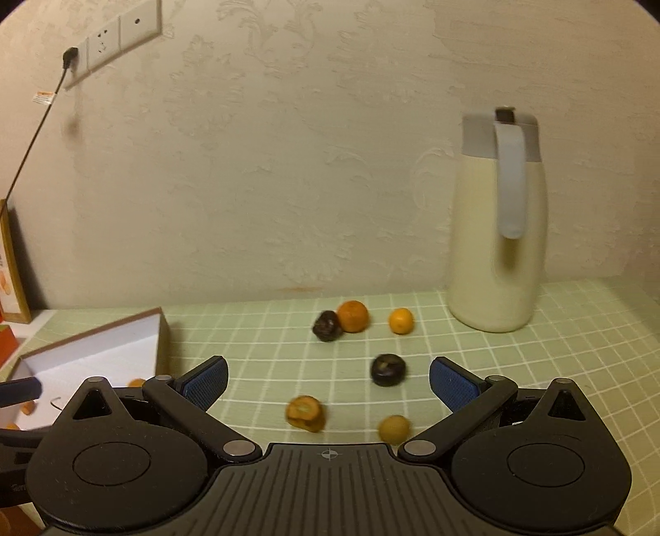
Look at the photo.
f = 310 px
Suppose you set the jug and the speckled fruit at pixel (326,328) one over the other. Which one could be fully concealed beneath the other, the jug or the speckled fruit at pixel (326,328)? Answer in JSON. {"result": "the speckled fruit"}
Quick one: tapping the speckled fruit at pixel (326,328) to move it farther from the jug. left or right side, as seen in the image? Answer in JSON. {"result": "right"}
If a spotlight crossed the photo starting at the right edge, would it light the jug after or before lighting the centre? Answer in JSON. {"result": "before"}
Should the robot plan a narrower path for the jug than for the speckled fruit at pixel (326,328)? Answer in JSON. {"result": "no"}
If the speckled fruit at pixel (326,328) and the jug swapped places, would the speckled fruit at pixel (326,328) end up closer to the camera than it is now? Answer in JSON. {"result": "yes"}
